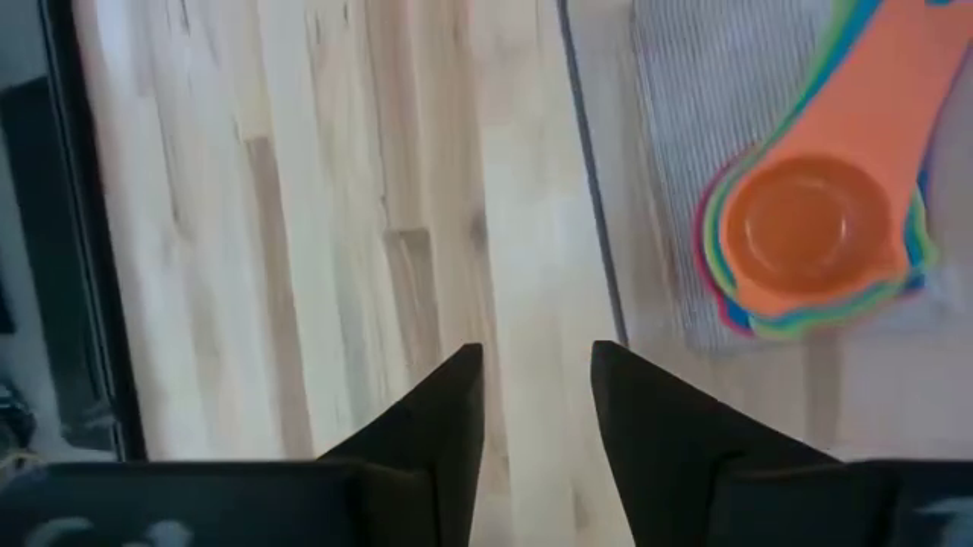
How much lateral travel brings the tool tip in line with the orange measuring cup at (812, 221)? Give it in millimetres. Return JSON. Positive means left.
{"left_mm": -117}
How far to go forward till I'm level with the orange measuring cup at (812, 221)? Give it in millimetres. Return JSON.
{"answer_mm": 93}
